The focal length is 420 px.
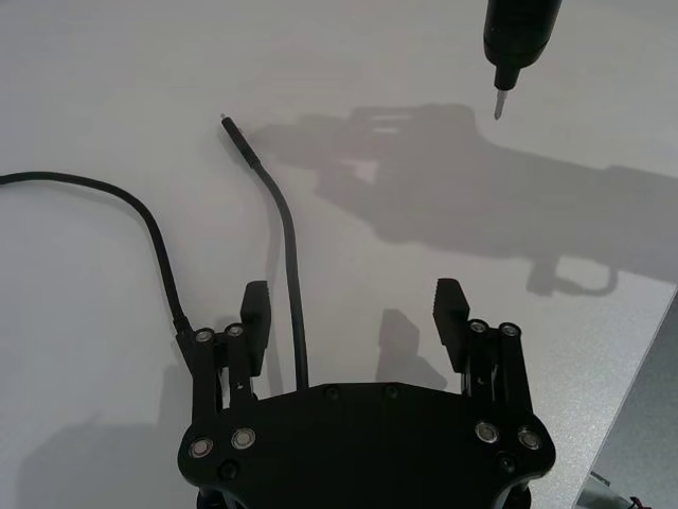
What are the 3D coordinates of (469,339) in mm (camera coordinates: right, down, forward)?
(46, 29, 147)

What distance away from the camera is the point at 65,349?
0.193 metres

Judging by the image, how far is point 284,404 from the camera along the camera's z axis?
0.113m

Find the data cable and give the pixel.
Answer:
[287,227]

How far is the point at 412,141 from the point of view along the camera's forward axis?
23.6 centimetres

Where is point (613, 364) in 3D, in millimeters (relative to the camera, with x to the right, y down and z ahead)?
(115, 45, 173)

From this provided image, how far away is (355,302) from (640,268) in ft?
0.434

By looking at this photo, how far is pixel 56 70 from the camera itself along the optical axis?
292 millimetres

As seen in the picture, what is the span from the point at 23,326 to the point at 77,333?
0.029 m

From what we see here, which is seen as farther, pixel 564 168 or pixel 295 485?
pixel 564 168

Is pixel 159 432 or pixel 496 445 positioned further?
pixel 159 432

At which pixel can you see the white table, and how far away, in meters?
(96, 95), 0.275 meters

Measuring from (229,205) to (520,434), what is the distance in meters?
0.176

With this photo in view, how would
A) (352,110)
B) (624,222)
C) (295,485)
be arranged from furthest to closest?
(352,110) > (624,222) > (295,485)

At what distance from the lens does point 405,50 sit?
271 mm

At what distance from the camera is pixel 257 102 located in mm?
261

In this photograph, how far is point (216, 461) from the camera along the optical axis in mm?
99

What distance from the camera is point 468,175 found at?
0.222 metres

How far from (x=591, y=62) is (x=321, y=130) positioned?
0.171 meters
